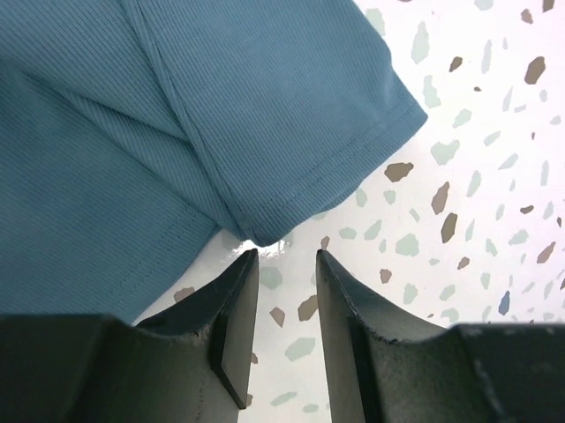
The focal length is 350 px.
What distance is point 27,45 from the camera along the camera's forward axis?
0.104m

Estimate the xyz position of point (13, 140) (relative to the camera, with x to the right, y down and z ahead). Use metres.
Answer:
(-0.097, -0.027, 0.120)

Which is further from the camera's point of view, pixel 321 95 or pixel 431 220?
pixel 431 220

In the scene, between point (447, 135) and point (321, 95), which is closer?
point (321, 95)

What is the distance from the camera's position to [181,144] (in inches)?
5.55

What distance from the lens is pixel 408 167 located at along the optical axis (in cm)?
20.0

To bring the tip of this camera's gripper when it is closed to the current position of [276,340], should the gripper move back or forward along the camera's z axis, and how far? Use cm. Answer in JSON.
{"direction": "forward", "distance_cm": 4.8}

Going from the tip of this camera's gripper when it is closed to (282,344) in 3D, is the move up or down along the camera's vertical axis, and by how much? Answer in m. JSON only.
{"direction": "down", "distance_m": 0.056}

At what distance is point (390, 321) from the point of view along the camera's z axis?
7.3 centimetres

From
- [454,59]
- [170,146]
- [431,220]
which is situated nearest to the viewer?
[170,146]

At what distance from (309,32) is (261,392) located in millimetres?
193

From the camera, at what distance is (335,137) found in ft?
0.513

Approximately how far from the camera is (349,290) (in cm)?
9.6

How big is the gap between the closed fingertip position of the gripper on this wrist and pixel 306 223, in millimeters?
39

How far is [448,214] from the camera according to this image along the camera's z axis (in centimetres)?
22.3

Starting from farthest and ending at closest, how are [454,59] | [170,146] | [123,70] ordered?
1. [454,59]
2. [170,146]
3. [123,70]

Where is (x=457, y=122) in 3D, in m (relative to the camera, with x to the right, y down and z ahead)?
(0.100, -0.056, 0.205)

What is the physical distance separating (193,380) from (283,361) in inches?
6.25

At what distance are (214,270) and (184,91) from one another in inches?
3.36

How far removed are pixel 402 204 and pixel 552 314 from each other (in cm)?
21.7

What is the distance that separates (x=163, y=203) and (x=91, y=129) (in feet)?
0.126

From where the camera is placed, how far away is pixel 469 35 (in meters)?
0.191

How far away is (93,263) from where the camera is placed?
139 mm

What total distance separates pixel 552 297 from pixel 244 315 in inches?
12.36

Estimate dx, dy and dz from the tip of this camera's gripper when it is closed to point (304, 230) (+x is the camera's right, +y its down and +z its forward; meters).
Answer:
(0.009, -0.011, 0.035)

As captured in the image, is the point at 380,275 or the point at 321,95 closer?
the point at 321,95

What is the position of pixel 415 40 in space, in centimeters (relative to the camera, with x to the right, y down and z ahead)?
(6.5, -9.2, 17.9)
